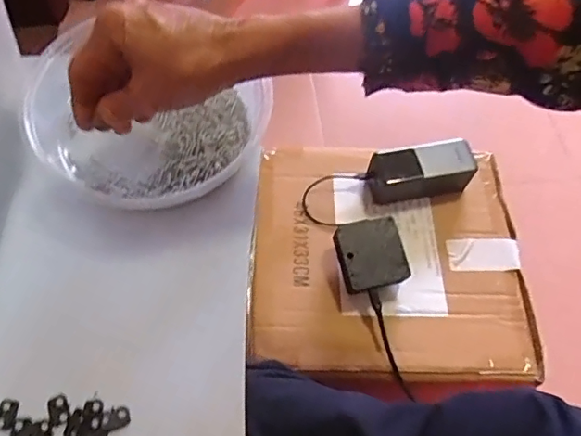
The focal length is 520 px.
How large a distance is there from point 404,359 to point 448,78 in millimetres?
365

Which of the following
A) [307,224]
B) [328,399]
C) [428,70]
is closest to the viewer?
[428,70]

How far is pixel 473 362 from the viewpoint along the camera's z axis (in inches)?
23.47

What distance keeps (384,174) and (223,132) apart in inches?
11.89

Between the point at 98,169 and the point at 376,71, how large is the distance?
22.7 centimetres

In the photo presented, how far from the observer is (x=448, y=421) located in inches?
17.30

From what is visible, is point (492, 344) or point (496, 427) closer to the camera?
point (496, 427)

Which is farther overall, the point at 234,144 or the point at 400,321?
the point at 400,321

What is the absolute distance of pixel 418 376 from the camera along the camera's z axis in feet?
1.924

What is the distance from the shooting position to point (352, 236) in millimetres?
609

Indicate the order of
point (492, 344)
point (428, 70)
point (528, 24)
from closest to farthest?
point (528, 24)
point (428, 70)
point (492, 344)

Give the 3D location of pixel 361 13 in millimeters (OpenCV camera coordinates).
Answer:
(40, -115, 293)

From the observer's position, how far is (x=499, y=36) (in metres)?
0.293

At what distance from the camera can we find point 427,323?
24.26 inches

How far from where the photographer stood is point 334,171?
2.326 ft

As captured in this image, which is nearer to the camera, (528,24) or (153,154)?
(528,24)

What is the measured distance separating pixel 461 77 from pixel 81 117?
0.250 metres

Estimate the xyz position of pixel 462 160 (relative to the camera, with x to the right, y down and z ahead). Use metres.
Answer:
(0.221, -0.073, 0.669)

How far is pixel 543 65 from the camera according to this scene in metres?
0.302

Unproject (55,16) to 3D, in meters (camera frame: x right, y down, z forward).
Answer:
(-0.702, -0.601, 1.537)

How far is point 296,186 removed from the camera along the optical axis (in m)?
0.697

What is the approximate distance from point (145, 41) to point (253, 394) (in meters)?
0.302

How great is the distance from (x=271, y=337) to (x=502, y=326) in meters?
0.273
